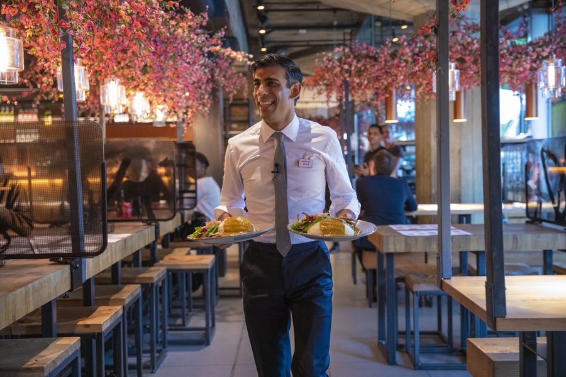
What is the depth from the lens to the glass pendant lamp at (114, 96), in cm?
565.2
